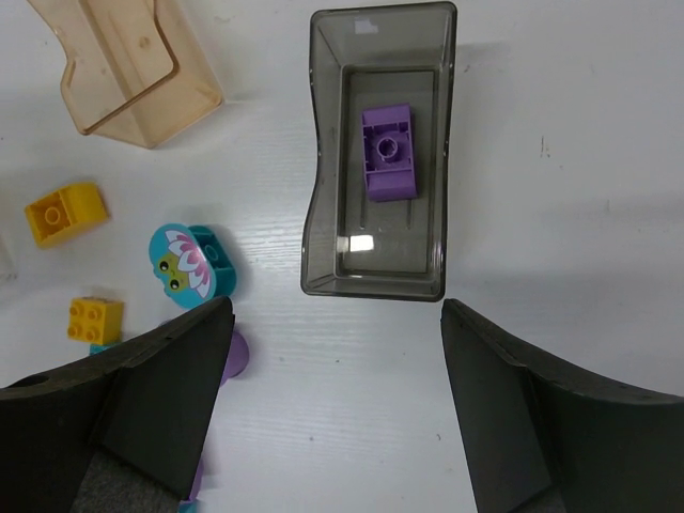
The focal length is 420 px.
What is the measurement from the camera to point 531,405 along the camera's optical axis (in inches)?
2.93

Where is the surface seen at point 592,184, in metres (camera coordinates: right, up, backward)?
(0.155, 0.044, -0.267)

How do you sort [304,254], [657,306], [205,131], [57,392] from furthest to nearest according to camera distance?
[205,131], [657,306], [304,254], [57,392]

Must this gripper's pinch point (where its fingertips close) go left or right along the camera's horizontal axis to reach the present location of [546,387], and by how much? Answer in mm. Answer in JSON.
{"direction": "right", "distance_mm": 40}

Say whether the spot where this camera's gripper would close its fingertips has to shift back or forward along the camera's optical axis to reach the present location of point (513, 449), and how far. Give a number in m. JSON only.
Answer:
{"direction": "back", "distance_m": 0.066}

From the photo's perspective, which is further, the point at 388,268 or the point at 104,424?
the point at 388,268

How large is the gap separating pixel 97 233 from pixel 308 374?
20.5 centimetres

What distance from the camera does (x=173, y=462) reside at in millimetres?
102

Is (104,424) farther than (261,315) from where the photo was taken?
No

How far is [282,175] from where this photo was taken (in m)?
0.305

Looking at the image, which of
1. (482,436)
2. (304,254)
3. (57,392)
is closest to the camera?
(57,392)

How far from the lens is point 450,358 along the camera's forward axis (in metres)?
0.135

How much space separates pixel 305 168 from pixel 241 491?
24.9 cm

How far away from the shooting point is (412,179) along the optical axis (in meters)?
0.264

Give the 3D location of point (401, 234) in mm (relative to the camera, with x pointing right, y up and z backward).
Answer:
(34, 13, -289)

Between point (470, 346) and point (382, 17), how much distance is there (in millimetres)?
195

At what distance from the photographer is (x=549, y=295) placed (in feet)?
0.895

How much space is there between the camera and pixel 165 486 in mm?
98

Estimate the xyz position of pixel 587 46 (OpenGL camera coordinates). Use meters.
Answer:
(0.151, 0.132, -0.265)

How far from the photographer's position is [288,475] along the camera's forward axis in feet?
1.018

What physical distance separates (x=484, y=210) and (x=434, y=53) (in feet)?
0.351

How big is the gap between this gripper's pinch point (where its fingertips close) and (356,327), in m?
0.153

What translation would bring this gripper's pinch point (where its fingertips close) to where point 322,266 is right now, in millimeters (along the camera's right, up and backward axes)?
(-13, 11, -117)

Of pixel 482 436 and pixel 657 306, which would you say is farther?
pixel 657 306

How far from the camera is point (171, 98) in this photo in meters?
0.273

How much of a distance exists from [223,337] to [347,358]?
17.0 cm

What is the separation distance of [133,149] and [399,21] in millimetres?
225
